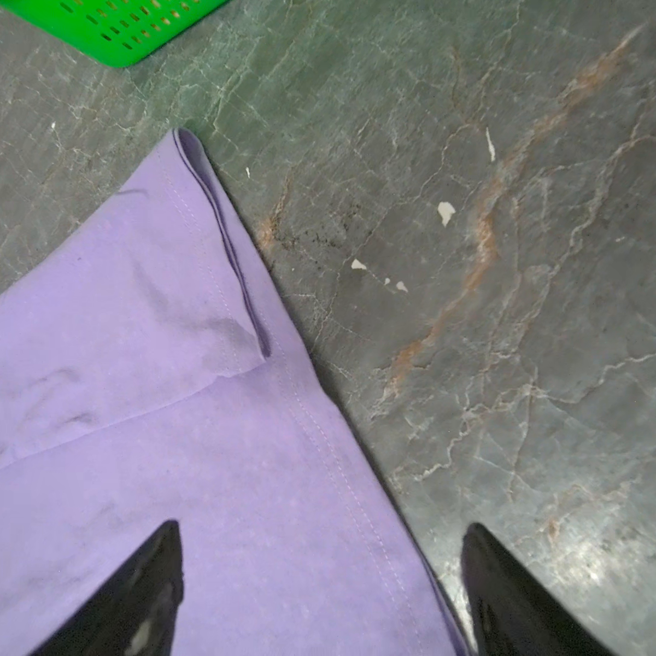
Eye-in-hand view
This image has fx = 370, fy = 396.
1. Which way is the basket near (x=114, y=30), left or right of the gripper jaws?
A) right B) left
B)
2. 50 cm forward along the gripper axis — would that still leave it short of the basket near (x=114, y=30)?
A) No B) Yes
A)
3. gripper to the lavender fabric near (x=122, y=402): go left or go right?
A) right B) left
B)
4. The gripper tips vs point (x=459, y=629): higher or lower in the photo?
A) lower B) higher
B)
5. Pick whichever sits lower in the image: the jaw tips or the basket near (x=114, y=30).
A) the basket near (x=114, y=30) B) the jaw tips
B)
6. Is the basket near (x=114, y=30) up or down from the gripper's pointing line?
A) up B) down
A)
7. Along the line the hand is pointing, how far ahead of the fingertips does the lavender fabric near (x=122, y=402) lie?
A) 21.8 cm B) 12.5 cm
B)
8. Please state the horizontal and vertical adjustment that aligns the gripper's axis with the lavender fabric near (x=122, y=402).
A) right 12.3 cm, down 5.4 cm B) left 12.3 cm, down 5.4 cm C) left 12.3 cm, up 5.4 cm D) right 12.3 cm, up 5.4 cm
B)
